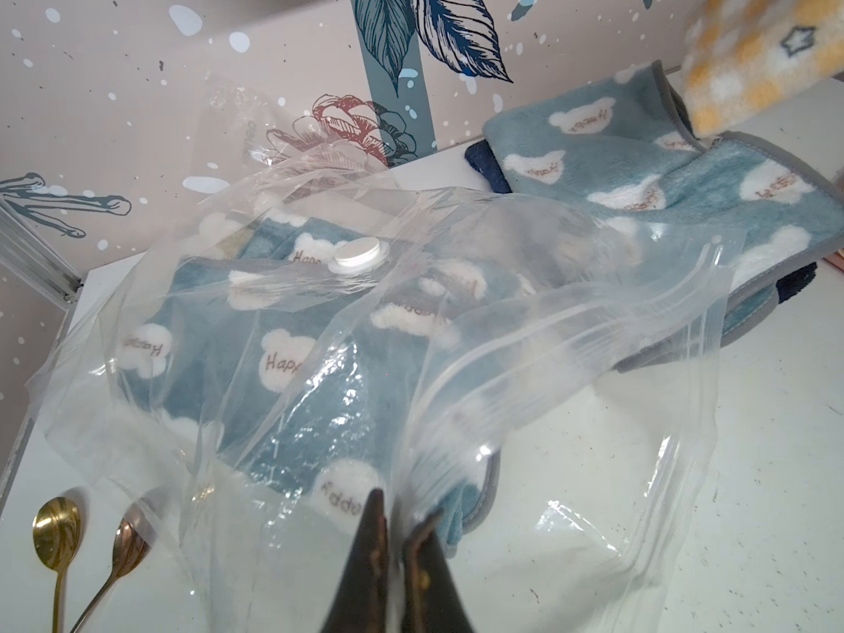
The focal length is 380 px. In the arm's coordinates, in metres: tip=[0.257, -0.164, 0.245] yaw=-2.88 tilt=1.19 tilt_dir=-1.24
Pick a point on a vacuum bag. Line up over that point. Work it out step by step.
Vacuum bag: pixel (556, 482)
Where the gripper would land: (446, 590)
Gap right in the image ≈ 0.092 m
Gap up in the image ≈ 0.063 m
Image right, in the arm's axes = (cos(yaw), sin(yaw)) = (cos(-2.88), sin(-2.88)) = (-0.966, -0.259)
Image up, in the arm's axes = (-sin(yaw), cos(yaw)) = (0.259, -0.966)
Move = gap right * image right + gap up * image up = 0.092 * (-0.966, -0.259) + 0.063 * (0.259, -0.966) = (-0.073, -0.085) m
Goal = tip + move = (0.257, -0.164) + (-0.073, -0.085) = (0.184, -0.249) m
Distance to move = sqrt((-0.073)^2 + (-0.085)^2) = 0.112 m
Lined up already (within 0.02 m)? 0.112 >= 0.02, so no
